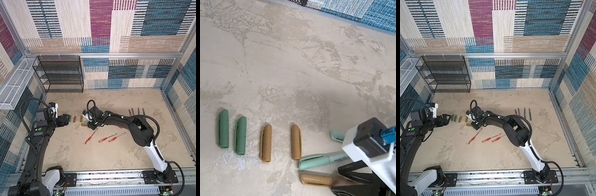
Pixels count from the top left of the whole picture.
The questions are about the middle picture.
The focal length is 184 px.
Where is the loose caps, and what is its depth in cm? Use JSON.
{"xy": [266, 144], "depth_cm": 29.6}
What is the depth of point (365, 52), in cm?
47.8
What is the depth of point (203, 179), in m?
0.26
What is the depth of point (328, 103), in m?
0.38
